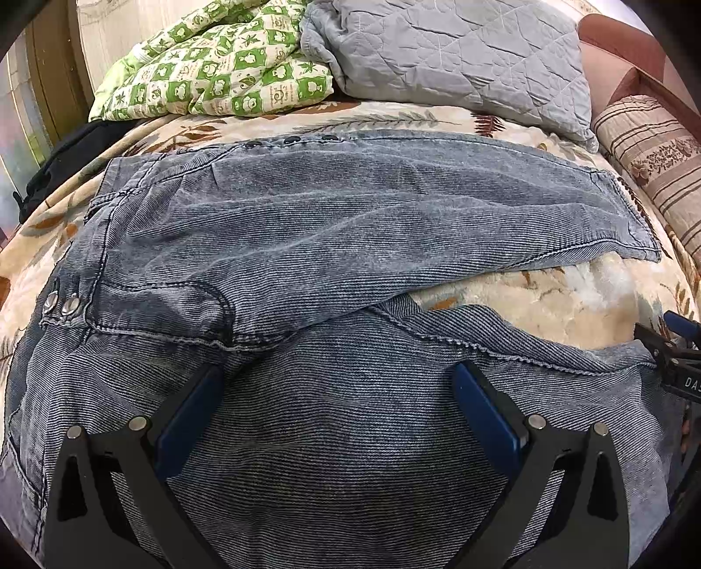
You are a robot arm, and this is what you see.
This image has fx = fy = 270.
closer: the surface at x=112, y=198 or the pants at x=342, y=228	the pants at x=342, y=228
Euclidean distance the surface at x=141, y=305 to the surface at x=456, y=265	15.7 centimeters
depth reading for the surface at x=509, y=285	13.5 centimeters
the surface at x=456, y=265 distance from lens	11.3 centimeters
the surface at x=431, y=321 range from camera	11.5 centimeters
